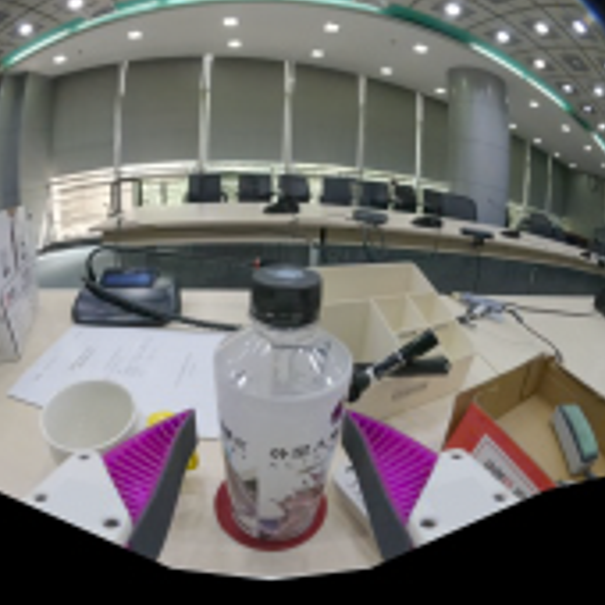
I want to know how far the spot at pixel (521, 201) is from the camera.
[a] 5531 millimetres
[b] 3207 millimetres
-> [a] 5531 millimetres
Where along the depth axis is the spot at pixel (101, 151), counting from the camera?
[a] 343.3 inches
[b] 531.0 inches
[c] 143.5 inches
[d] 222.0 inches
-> [c] 143.5 inches
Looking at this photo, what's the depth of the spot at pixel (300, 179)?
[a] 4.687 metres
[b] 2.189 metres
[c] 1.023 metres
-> [a] 4.687 metres
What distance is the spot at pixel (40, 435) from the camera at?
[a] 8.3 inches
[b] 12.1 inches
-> [a] 8.3 inches
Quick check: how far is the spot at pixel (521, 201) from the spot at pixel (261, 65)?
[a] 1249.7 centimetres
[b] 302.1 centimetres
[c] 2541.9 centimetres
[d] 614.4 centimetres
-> [d] 614.4 centimetres
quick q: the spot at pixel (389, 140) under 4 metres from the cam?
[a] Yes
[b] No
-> [b] No
